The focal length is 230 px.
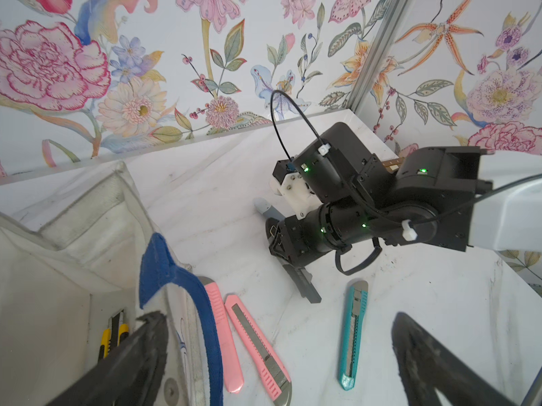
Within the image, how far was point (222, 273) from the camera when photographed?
39.7 centimetres

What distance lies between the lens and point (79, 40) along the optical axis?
37.4 centimetres

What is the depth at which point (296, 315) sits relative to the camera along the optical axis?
376 millimetres

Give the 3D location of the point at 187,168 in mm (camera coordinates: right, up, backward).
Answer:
(-181, 72, -508)

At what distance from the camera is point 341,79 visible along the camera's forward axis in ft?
2.303

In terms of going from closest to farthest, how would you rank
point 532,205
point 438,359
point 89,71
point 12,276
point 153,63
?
1. point 438,359
2. point 532,205
3. point 12,276
4. point 89,71
5. point 153,63

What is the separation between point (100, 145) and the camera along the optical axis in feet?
1.641

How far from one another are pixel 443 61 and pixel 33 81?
83.6cm

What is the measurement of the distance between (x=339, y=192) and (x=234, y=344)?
0.849 feet

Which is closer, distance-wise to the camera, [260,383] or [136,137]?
[260,383]

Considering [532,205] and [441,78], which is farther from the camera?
[441,78]

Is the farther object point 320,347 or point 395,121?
point 395,121

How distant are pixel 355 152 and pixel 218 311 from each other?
0.290m

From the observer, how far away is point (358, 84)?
2.410 feet

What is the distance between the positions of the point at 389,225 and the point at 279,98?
55.6cm

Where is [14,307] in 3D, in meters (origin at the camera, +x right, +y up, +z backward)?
(-0.224, -0.085, -0.212)

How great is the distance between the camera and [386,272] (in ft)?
1.452

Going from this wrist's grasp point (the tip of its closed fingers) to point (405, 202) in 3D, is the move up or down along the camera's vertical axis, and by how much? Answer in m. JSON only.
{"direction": "up", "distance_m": 0.049}

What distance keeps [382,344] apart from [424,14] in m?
0.708

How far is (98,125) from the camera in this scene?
1.550 ft

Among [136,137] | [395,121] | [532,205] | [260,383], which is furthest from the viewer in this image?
[395,121]

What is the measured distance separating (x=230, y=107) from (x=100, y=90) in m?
0.270

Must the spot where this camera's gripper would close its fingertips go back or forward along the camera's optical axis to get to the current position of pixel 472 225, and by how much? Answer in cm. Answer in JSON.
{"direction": "forward", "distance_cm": 6.1}

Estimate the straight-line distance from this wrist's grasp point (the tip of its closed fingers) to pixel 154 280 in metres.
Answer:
0.107

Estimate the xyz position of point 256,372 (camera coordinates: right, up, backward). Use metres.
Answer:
(-0.019, -0.224, -0.328)

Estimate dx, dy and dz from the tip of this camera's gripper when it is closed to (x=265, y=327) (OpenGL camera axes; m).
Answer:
(-0.013, -0.133, -0.265)

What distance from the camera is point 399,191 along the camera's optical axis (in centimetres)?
19.1
